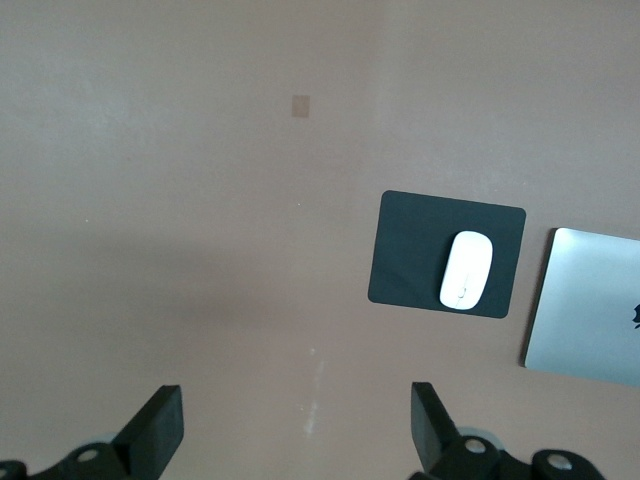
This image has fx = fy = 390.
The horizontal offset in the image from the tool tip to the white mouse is 21.5 centimetres right.
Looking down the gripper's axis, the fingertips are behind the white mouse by 38.7 centimetres.
